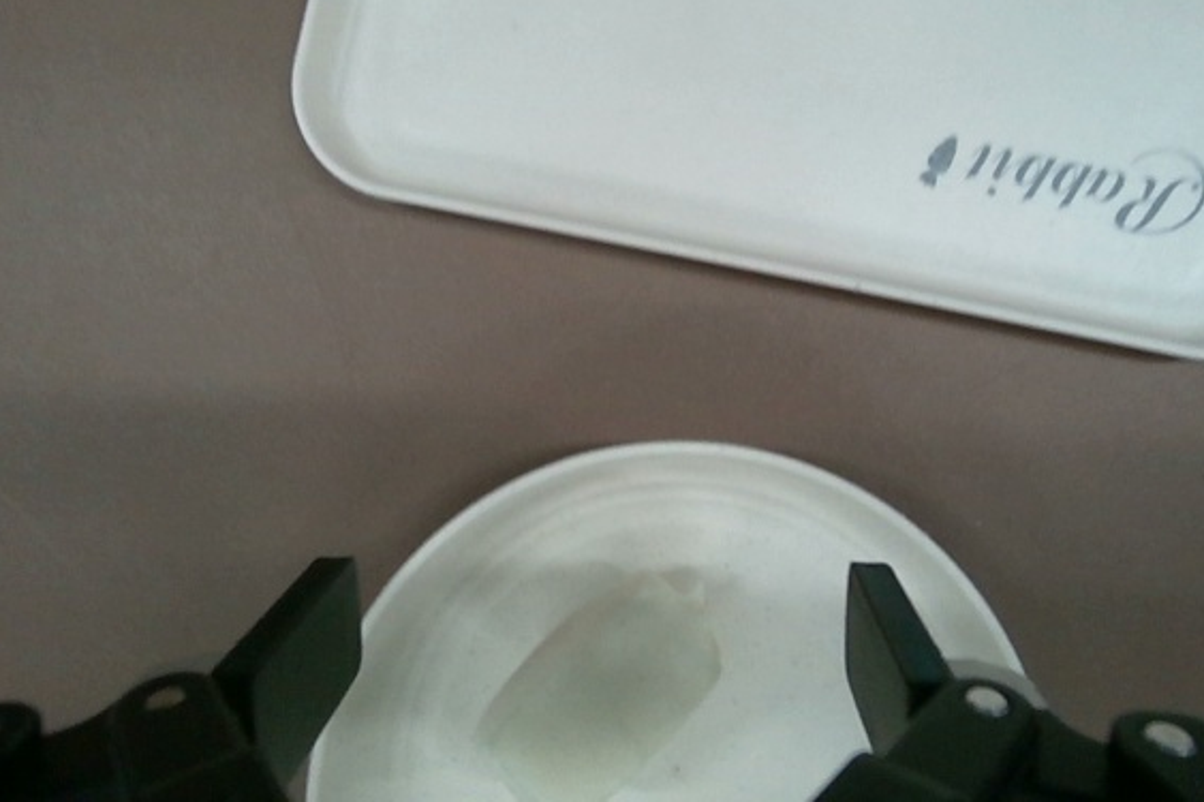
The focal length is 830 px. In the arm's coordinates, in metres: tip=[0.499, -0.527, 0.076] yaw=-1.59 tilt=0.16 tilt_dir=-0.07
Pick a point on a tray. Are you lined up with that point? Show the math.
Tray: pixel (935, 41)
Going straight down, the gripper lands at: (616, 541)
Offset right in the image ≈ 0.097 m
Offset up in the image ≈ 0.142 m
Image right, in the arm's axes = (cos(yaw), sin(yaw)) = (cos(-1.59), sin(-1.59)) = (-0.019, -1.000)
Image up, in the arm's axes = (-sin(yaw), cos(yaw)) = (1.000, -0.019)
Move = offset right × image right + offset up × image up = 0.097 × (-0.019, -1.000) + 0.142 × (1.000, -0.019) = (0.140, -0.100) m
Goal = tip + move = (0.499, -0.527) + (0.140, -0.100) = (0.639, -0.627) m
Length of the move = √(0.140² + (-0.100)²) = 0.172 m
Lined up (within 0.02 m)? 0.172 ≥ 0.02, so no
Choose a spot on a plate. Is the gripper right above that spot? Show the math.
Plate: pixel (768, 529)
Going straight down, the gripper lands at: (616, 541)
Offset right in the image ≈ 0.043 m
Offset up in the image ≈ 0.002 m
Image right, in the arm's axes = (cos(yaw), sin(yaw)) = (cos(-1.59), sin(-1.59)) = (-0.019, -1.000)
Image up, in the arm's axes = (-sin(yaw), cos(yaw)) = (1.000, -0.019)
Move = offset right × image right + offset up × image up = 0.043 × (-0.019, -1.000) + 0.002 × (1.000, -0.019) = (0.001, -0.043) m
Goal = tip + move = (0.499, -0.527) + (0.001, -0.043) = (0.500, -0.570) m
Length of the move = √(0.001² + (-0.043)²) = 0.043 m
Lined up (within 0.02 m)? 0.043 ≥ 0.02, so no
